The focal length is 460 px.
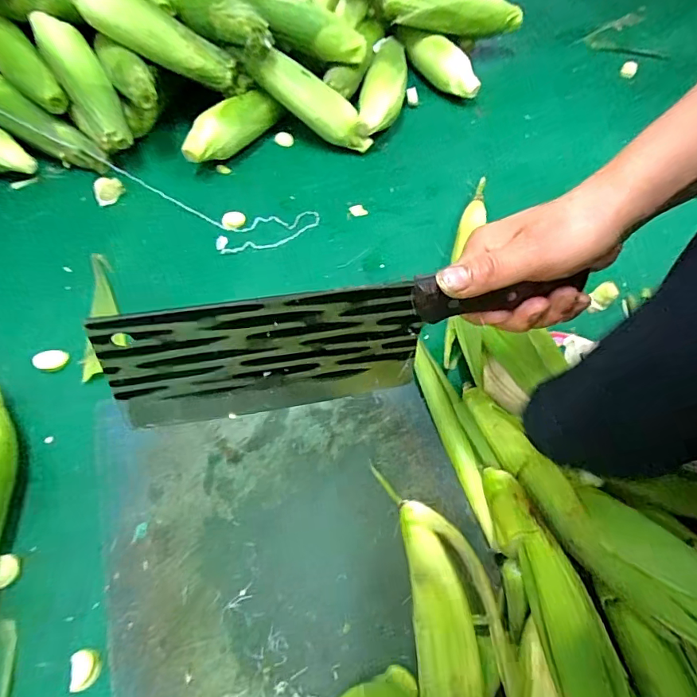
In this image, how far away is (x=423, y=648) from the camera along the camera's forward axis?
322mm

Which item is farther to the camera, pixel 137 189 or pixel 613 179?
pixel 137 189

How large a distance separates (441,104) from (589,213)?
1.835 feet

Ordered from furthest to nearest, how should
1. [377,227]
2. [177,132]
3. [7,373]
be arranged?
[177,132], [377,227], [7,373]

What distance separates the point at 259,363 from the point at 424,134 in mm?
549

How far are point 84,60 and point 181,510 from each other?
58.2cm

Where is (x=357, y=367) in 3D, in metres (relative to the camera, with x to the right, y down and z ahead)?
(0.006, 0.013, 0.311)

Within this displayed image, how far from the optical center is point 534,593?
33.8 cm

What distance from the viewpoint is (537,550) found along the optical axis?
13.81 inches

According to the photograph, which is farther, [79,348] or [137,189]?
[137,189]

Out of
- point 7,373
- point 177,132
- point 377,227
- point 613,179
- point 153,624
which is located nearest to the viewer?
point 613,179

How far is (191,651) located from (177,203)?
0.502 m

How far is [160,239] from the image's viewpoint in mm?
585

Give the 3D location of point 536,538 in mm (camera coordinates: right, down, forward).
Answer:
(143, 145, 354)

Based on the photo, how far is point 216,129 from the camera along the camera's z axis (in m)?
0.616

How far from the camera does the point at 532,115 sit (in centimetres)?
70.9

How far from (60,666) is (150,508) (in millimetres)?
129

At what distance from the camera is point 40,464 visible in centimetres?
44.9

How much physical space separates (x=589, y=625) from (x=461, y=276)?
0.261 m

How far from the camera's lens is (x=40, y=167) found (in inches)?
25.24

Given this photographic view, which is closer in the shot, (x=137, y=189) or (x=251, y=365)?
(x=251, y=365)

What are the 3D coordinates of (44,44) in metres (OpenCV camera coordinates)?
(-0.416, -0.415, 0.635)

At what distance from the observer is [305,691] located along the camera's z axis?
1.133 feet
